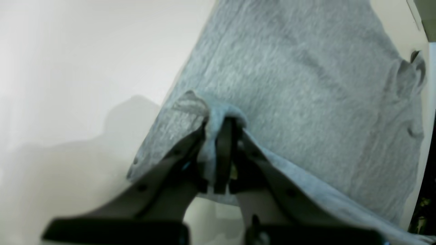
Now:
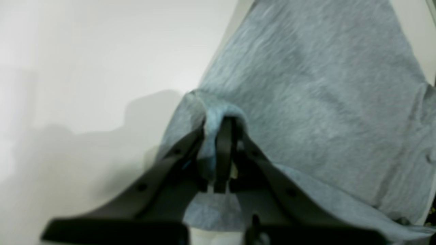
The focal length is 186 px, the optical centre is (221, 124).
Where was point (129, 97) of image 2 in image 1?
[138, 50]
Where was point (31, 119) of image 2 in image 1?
[55, 61]
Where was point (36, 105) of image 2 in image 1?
[59, 50]
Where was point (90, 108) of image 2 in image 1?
[104, 56]
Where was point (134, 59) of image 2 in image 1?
[141, 16]
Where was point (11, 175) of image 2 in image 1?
[36, 110]
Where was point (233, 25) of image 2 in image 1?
out of view
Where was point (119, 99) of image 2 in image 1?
[128, 51]
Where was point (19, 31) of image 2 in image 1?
out of view
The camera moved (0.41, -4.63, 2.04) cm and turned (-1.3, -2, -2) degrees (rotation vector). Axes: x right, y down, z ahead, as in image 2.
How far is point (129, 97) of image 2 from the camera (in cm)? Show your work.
Same point in image 1: (138, 50)
Lens distortion: small
Corrected for the turn = (138, 50) rotated by (1.3, 2, 2) degrees = (148, 43)
Disparity in y = 43 - 97 = -54 px
Pixels from centre = 43 - 124 = -81 px
Depth = (focal length * move down - pixels from centre * move ahead) / disparity = (186 * (-4.63) - (-81) * 2.04) / (-54) = (-861.18 - (-165.24)) / (-54) = -695.94 / (-54) = 12.9 cm
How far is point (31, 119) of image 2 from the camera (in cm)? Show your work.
Same point in image 1: (55, 61)
Lens distortion: small
Corrected for the turn = (55, 61) rotated by (1.3, 2, 2) degrees = (67, 53)
Disparity in y = 53 - 119 = -66 px
Pixels from centre = 53 - 124 = -71 px
Depth = (focal length * move down - pixels from centre * move ahead) / disparity = (186 * (-4.63) - (-71) * 2.04) / (-66) = (-861.18 - (-144.84)) / (-66) = -716.34 / (-66) = 10.9 cm
